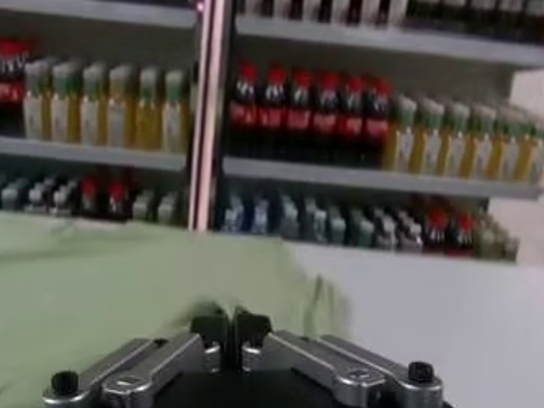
point (0, 320) compared to point (347, 173), nearer:
Point (0, 320)
larger camera distance point (69, 35) or point (443, 341):
Point (69, 35)
line length point (172, 23) to point (443, 341):
1.15 meters
estimated depth of point (172, 23):
1.38 meters
depth at point (267, 121):
1.44 meters
depth to point (394, 33):
1.41 meters
